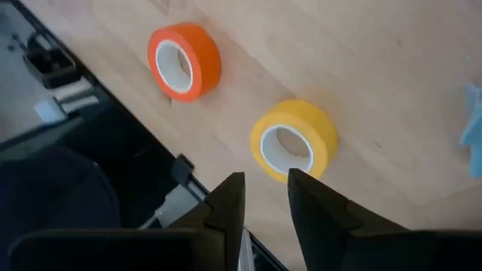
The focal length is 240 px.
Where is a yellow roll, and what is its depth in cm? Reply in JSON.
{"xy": [297, 117], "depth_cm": 16.1}
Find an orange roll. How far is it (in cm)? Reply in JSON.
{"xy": [183, 38], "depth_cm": 18.1}
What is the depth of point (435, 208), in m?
0.159
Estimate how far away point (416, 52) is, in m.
0.125
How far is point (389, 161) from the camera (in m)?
0.161
